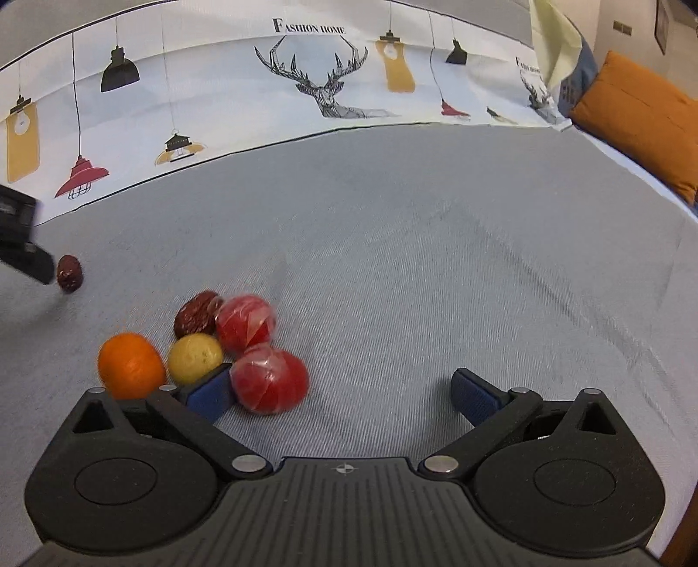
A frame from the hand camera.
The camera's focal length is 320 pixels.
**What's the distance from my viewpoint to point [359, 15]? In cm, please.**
39.8 cm

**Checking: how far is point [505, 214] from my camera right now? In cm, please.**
26.0 cm

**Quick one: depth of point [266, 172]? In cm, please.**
28.8 cm

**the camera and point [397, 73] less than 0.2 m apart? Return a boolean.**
False

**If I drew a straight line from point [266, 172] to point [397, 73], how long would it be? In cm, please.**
36.2 cm

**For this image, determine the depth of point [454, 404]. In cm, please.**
13.0 cm

